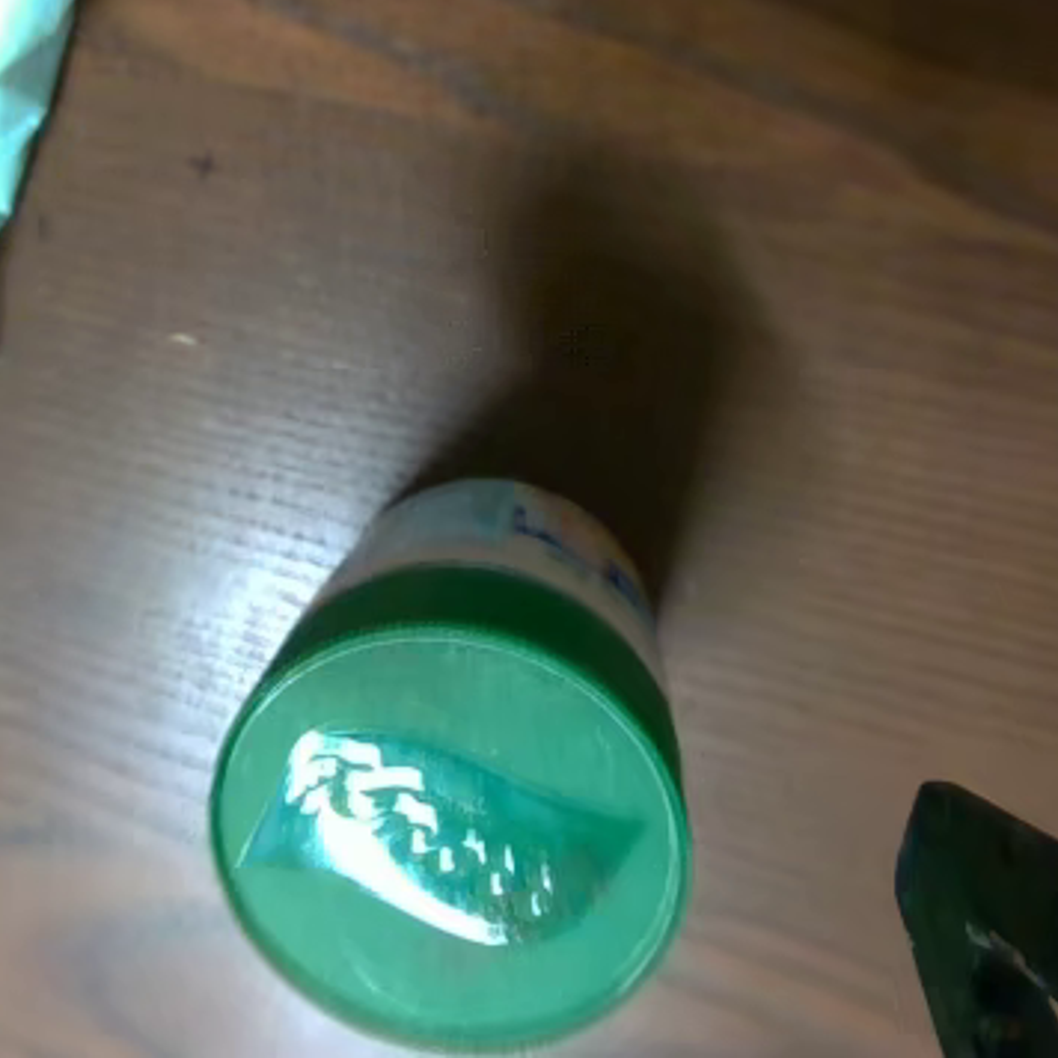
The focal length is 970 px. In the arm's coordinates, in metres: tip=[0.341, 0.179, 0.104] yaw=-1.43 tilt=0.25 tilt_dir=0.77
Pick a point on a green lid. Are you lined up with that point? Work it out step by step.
Green lid: at (450, 824)
Spot straight below the gripper: (444, 745)
Offset right in the picture ≈ 0.001 m
Offset up in the picture ≈ -0.010 m
Picture right, in the arm's axes = (cos(yaw), sin(yaw)) = (cos(-1.43), sin(-1.43)) = (0.140, -0.990)
Picture up, in the arm's axes = (-sin(yaw), cos(yaw)) = (0.990, 0.140)
Move = offset right * picture right + offset up * picture up = 0.001 * (0.140, -0.990) + (-0.010) * (0.990, 0.140) = (-0.010, -0.002) m
New position = tip + move = (0.341, 0.179) + (-0.010, -0.002) = (0.331, 0.177) m
Length of the move = sqrt((-0.010)^2 + (-0.002)^2) = 0.010 m
Lined up (within 0.02 m)? 0.010 < 0.02, so yes
